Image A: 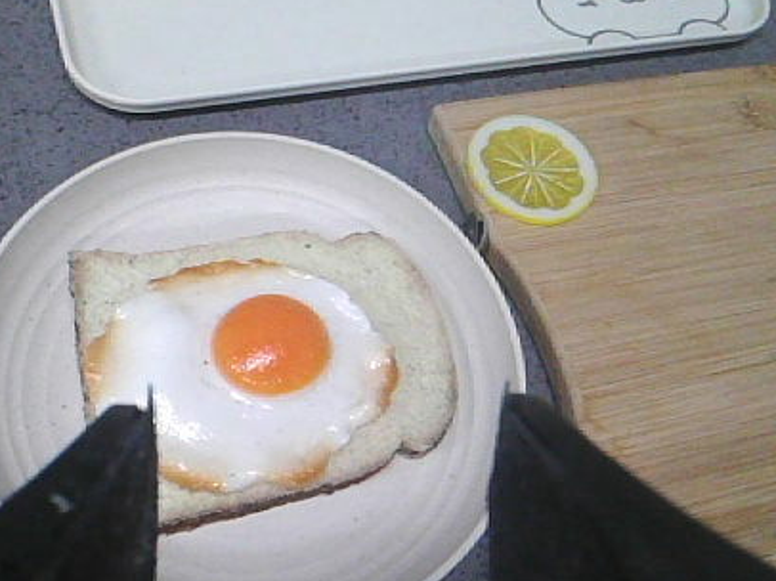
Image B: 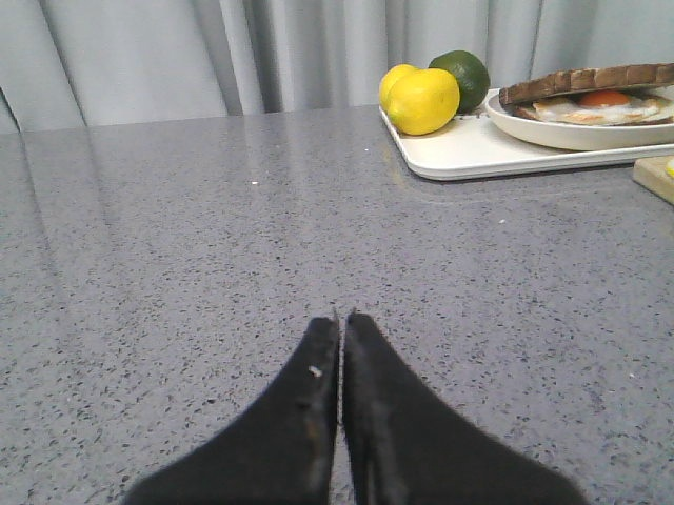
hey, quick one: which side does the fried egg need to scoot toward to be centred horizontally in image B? left
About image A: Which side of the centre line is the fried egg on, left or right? left
